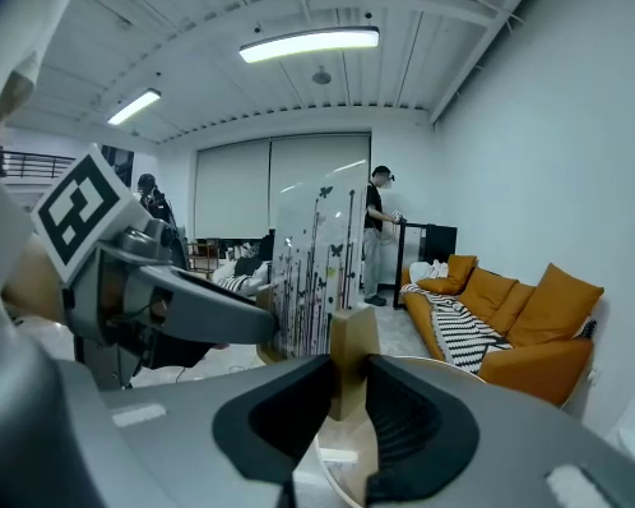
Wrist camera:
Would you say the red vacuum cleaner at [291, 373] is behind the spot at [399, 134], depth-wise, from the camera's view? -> The camera can't see the red vacuum cleaner from here.
